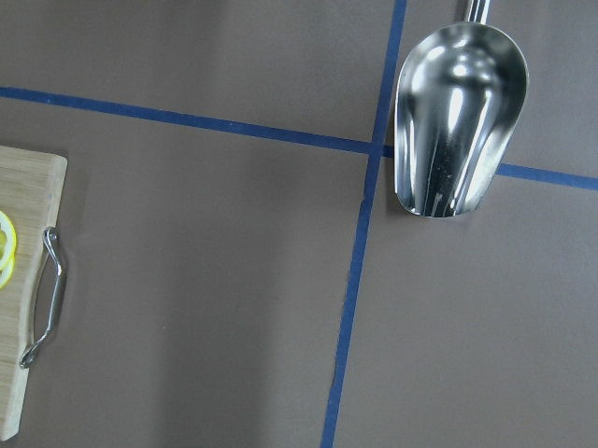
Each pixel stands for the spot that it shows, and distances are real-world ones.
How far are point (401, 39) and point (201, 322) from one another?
0.29m

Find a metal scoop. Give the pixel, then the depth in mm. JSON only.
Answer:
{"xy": [457, 116], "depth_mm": 332}

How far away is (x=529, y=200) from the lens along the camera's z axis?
0.36m

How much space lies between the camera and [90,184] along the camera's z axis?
372 mm

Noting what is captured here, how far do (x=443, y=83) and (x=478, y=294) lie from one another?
0.567 ft

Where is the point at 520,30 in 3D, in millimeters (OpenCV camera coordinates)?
(184, -161, 359)

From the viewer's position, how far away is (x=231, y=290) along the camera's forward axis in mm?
365

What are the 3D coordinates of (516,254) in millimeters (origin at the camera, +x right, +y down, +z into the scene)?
(179, 26, 358)

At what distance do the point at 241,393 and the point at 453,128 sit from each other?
0.28 m

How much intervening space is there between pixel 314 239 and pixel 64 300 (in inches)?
8.66

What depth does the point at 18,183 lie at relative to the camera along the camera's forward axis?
1.169 feet

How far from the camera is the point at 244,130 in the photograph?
0.37 m

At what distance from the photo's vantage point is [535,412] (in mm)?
353

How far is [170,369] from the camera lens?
364 mm

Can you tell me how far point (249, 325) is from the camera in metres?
0.36
